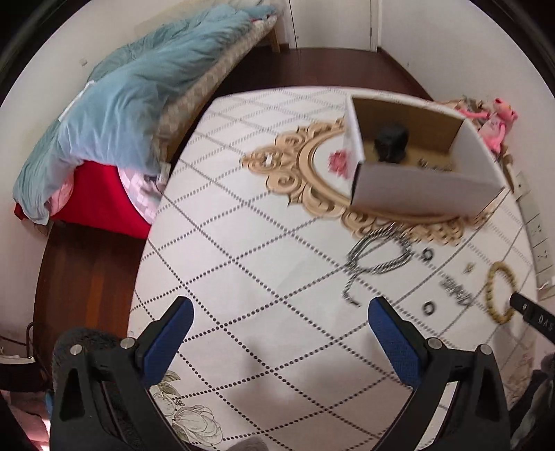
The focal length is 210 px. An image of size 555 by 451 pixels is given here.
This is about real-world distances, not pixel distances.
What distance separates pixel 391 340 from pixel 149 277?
25.2cm

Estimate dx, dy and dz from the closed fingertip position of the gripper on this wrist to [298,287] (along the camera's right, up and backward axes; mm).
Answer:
(18, -13, -65)

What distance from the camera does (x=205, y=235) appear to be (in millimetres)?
233

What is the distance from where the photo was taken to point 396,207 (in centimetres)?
20.3

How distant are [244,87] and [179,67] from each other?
1.092 metres

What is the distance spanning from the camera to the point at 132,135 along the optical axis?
0.920 ft

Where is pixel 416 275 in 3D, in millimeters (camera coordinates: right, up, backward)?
(138, -40, -180)

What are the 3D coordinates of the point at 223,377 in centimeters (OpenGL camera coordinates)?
(-5.3, -13.5, -16.6)

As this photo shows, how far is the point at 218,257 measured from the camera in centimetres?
21.9

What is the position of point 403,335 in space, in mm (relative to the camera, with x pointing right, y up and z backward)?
(51, -41, -69)

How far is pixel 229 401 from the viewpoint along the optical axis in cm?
15.4

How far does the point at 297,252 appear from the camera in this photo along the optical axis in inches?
8.28

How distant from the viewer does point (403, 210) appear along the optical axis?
0.205m

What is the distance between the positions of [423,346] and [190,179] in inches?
12.13

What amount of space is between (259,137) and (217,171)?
82 millimetres

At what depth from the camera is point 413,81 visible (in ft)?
3.360

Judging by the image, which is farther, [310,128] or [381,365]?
[310,128]

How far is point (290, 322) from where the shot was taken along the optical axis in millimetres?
182

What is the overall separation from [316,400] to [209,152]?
1.124 feet

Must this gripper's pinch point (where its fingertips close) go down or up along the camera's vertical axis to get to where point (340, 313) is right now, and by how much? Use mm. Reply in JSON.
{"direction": "down", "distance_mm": 35}

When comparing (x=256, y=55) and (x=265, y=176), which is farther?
(x=256, y=55)

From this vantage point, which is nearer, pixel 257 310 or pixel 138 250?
pixel 257 310

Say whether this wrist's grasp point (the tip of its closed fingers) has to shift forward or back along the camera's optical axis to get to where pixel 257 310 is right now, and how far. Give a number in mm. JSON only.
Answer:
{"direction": "forward", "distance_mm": 61}

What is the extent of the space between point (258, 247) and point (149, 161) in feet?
0.969

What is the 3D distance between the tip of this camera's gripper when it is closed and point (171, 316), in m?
0.068

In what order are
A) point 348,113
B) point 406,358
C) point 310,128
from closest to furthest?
point 406,358 → point 348,113 → point 310,128

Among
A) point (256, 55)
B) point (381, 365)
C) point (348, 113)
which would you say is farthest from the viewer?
point (256, 55)
